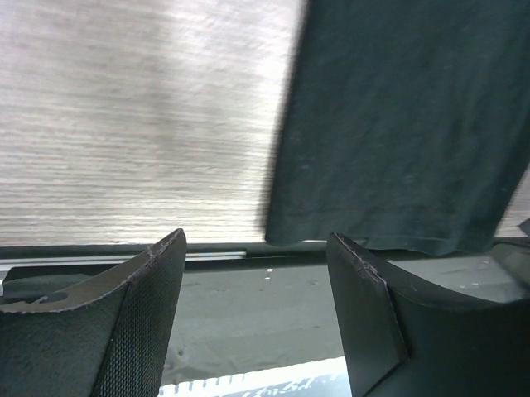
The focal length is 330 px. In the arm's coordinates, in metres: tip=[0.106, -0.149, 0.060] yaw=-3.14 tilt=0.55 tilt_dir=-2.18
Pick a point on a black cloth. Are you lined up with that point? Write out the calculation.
Black cloth: pixel (403, 149)
Where the gripper would land: (230, 196)
Gap right in the picture ≈ 0.117 m
Gap up in the picture ≈ 0.021 m
Picture right, in the arm's axes = (cos(yaw), sin(yaw)) = (cos(-3.14), sin(-3.14)) = (-1.000, -0.002)
Picture up, in the arm's axes = (-sin(yaw), cos(yaw)) = (0.002, -1.000)
Move = gap right · picture right + gap up · picture up = 0.117 · (-1.000, -0.002) + 0.021 · (0.002, -1.000) = (-0.117, -0.021) m
New position = tip + move = (0.106, -0.149) + (-0.117, -0.021) = (-0.011, -0.170) m
Length of the move = √((-0.117)² + (-0.021)²) = 0.119 m
Lined up (within 0.02 m)? 0.119 ≥ 0.02, so no
